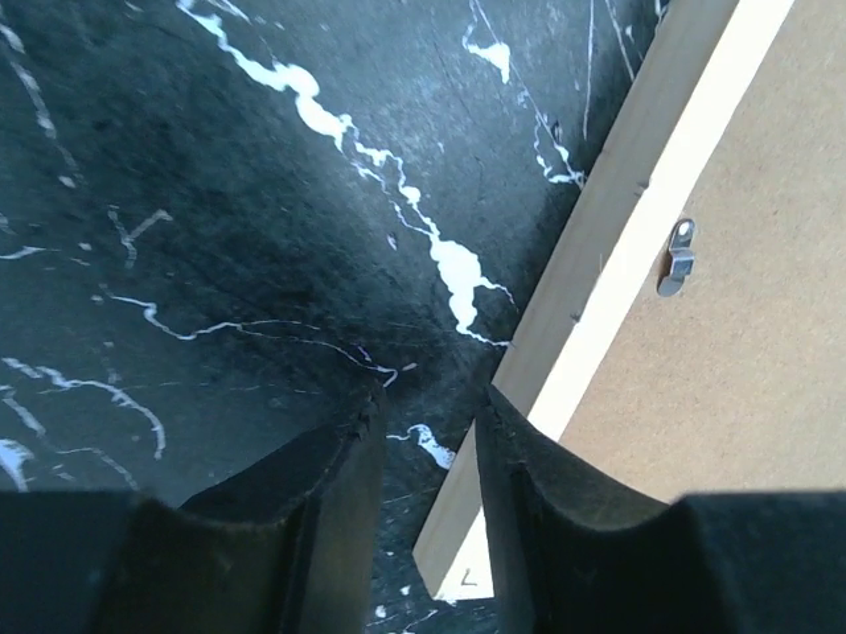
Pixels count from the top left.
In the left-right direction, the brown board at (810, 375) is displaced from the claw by 15.2 cm to the right.
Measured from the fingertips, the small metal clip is 8.2 cm away.
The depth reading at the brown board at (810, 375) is 22.6 cm.
